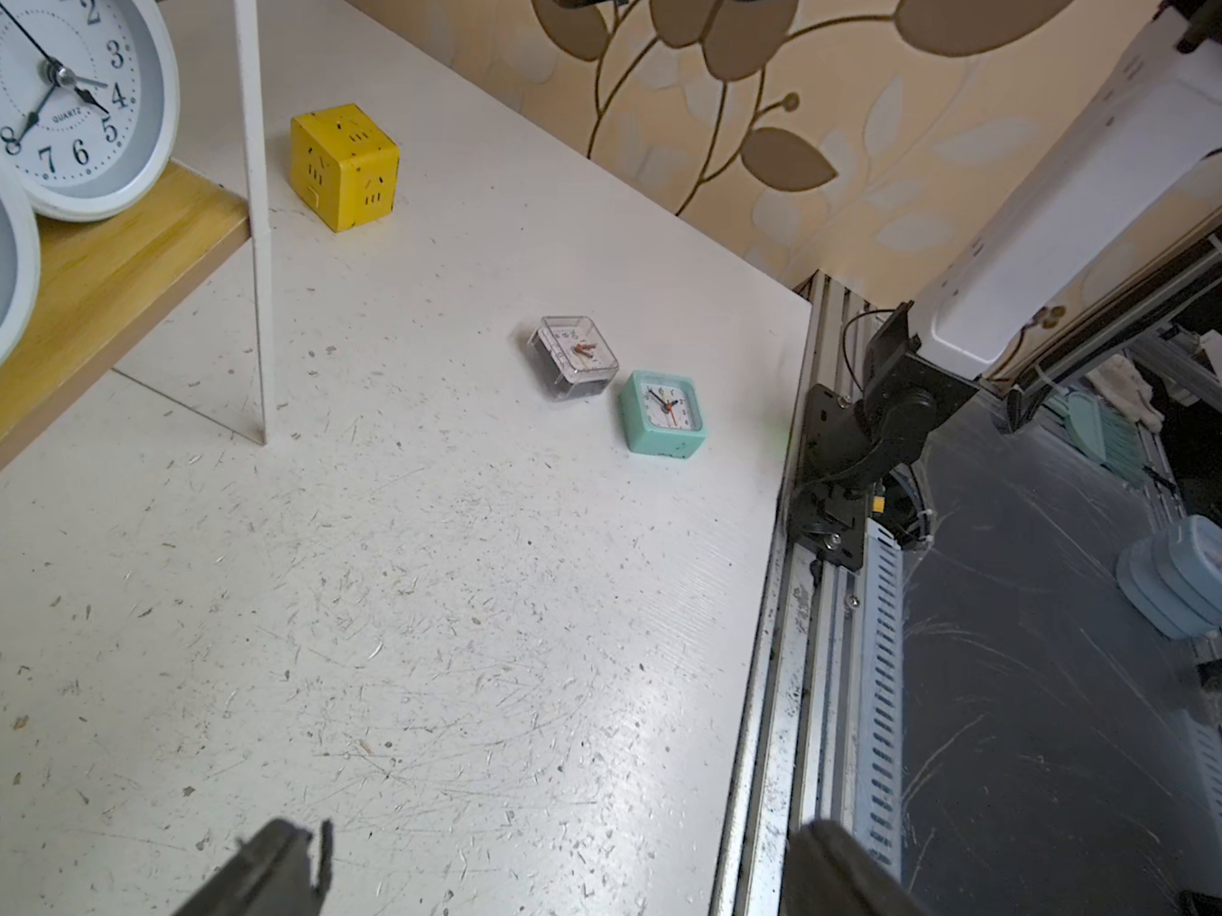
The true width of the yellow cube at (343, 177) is 9.1 centimeters.
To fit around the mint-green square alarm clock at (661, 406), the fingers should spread 6.9 centimeters.
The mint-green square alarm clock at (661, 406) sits 49.2 centimeters from the camera.
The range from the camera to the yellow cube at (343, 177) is 45.5 centimeters.
